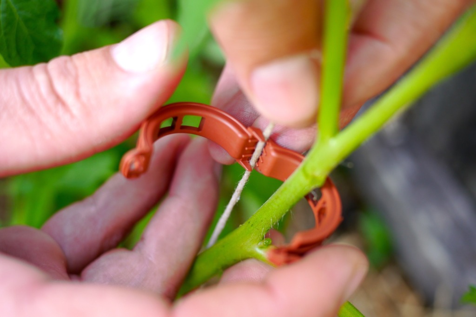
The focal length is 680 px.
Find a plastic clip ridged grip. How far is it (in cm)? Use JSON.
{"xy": [242, 155], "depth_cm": 13.6}
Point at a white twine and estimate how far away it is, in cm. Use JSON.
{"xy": [240, 187], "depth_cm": 14.0}
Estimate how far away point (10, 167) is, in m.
0.14
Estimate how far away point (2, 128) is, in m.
0.14
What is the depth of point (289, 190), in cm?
12.5
